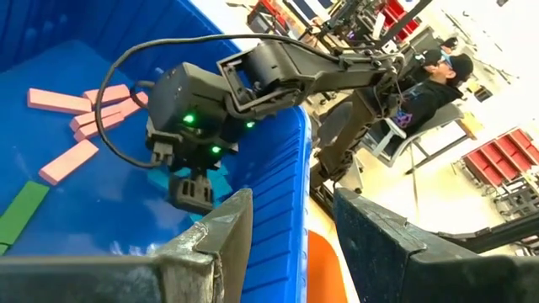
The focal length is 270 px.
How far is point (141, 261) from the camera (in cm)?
3.5
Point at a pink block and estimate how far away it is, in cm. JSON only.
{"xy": [59, 168], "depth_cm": 28.0}
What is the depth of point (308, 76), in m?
0.295
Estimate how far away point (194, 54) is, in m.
0.397
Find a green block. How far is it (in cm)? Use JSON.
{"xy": [32, 189], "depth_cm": 25.5}
